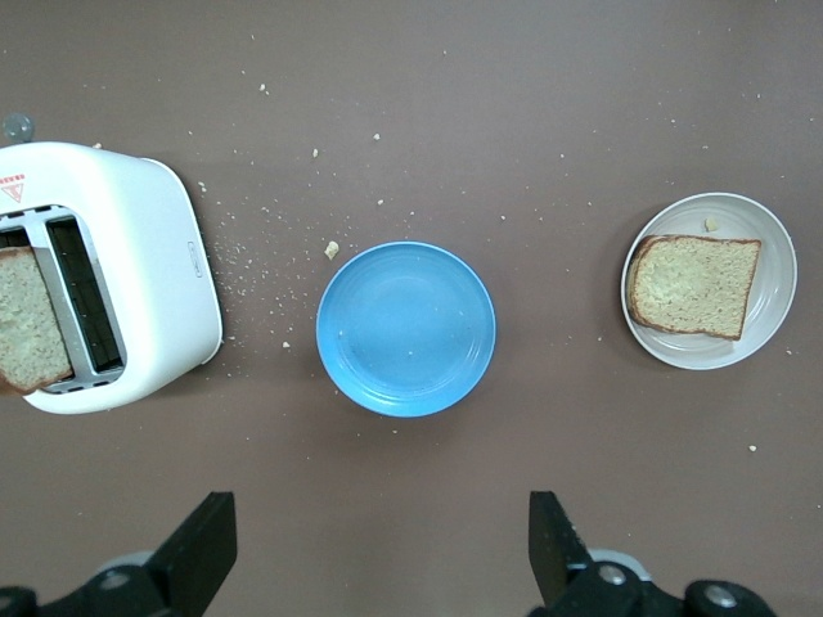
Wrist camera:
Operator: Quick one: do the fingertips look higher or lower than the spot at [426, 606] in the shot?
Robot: higher
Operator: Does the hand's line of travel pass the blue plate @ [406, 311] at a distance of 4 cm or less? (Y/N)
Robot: Y
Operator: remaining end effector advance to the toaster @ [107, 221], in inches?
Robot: 9.4 in
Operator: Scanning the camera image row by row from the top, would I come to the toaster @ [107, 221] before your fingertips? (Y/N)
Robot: Y
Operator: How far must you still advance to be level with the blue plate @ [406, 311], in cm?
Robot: 40.3 cm
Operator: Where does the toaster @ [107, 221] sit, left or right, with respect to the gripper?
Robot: left
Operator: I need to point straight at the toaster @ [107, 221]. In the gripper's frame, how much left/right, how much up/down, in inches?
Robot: 9.2 in left and 4.5 in up
